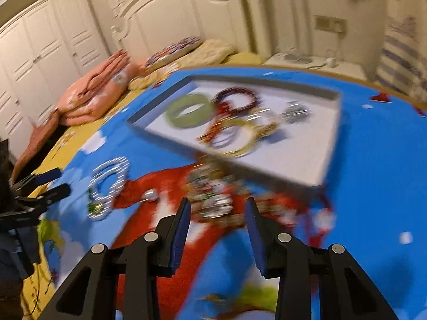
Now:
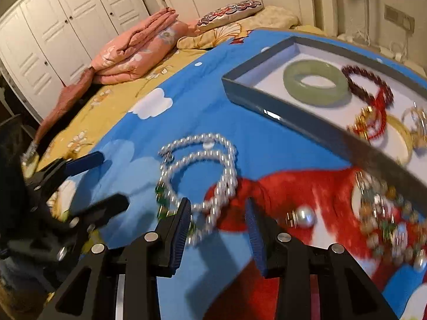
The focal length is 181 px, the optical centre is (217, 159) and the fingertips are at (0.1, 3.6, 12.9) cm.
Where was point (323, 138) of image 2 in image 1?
[178, 149]
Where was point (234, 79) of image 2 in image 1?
[133, 122]
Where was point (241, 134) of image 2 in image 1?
[135, 155]
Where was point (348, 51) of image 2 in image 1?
[229, 77]
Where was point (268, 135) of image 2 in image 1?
[149, 152]
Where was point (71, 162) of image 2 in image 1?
[39, 175]
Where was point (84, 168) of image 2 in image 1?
[48, 179]
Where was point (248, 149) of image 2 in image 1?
[136, 163]
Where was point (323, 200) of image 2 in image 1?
[168, 186]
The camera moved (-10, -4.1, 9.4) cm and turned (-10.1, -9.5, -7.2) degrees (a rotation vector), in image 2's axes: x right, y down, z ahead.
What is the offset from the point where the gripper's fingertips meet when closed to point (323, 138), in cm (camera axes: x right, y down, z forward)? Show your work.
Match in image 1: (178, 149)
Lens distortion: too large to triangulate
Estimated depth ≈ 13.0 cm
Right of the camera ≈ 8.7 cm
Down from the camera ≈ -1.7 cm
From the fingertips = (right, down, depth) - fingertips = (8.7, -1.7, 13.0) - (0.1, 3.6, 12.9) = (8.6, -5.3, 0.1) cm
Would closing now pinch that exact spot? no
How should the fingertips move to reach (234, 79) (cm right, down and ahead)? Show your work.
Match in image 1: (133, 122)
Lens distortion: too large to triangulate
Estimated depth ≈ 19.3 cm
Right of the camera ≈ 1.9 cm
Down from the camera ≈ -9.2 cm
From the fingertips = (right, down, depth) - fingertips = (1.9, -9.2, 19.3) - (0.1, 3.6, 12.9) = (1.8, -12.8, 6.4) cm
Would closing now pinch that exact spot? no
